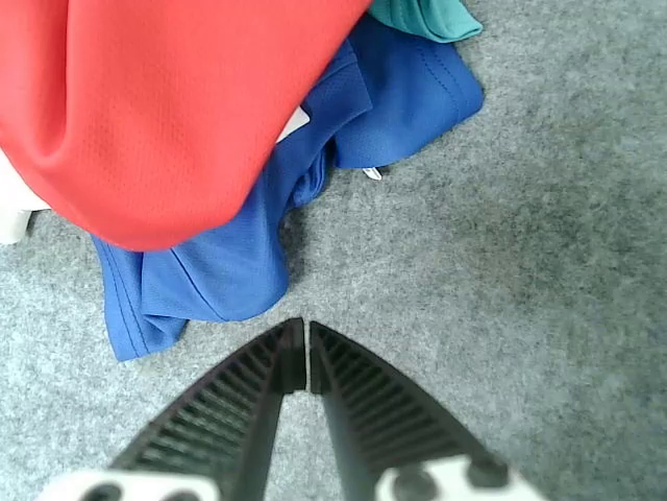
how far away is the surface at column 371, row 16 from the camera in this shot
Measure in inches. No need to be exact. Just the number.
8
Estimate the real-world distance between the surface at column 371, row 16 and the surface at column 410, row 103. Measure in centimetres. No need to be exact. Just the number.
5
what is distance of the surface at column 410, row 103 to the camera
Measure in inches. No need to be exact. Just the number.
8
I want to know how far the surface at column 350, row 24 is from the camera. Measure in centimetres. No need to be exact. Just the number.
12
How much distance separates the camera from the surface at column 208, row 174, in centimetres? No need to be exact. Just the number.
12
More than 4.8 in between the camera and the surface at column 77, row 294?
Yes
